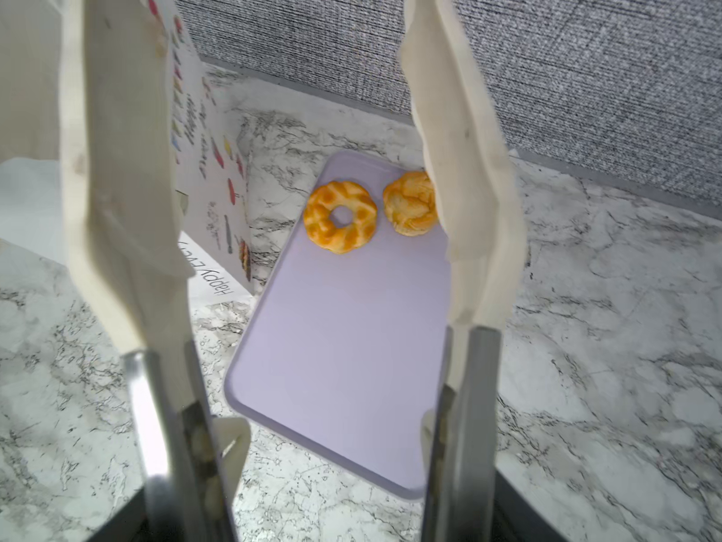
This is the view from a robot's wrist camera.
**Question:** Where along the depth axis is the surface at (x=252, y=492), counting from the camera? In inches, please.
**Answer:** 13 inches or so.

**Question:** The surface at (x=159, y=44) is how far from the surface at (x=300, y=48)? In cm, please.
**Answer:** It's about 52 centimetres.

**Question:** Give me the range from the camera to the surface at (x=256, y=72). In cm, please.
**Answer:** It's roughly 53 centimetres from the lens.

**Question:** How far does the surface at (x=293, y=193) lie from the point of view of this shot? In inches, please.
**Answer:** 18 inches, roughly.

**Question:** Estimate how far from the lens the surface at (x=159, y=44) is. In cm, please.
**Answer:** About 7 centimetres from the camera.

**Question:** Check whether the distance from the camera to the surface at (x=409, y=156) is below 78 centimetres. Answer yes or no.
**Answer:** Yes

